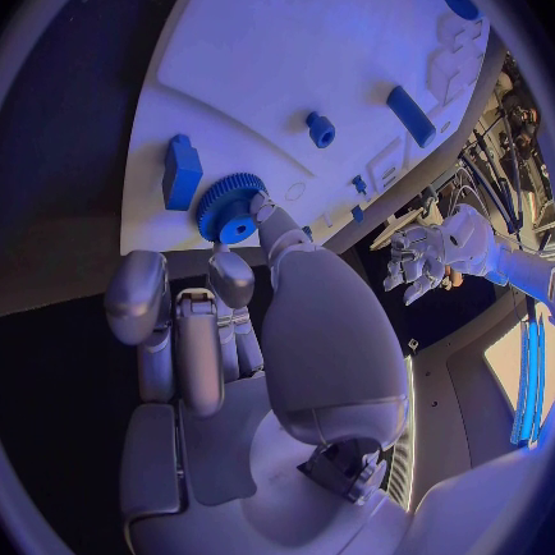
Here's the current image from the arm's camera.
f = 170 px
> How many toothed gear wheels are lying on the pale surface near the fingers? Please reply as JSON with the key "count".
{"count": 1}
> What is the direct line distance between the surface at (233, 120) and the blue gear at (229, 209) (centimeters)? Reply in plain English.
Estimated: 5.4 centimeters.
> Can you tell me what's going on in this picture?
A grey robotic hand is reaching toward a toothed gear on a pale surface scattered with other parts, while a second robotic hand is visible off to the right.
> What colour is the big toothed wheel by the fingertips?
The toothed wheel is blue.
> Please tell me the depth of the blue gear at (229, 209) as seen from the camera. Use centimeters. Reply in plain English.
Estimated at 11.9 centimeters.
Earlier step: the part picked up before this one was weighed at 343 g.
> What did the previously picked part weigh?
343 g
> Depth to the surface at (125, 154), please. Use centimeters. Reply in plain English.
The depth is 5.7 centimeters.
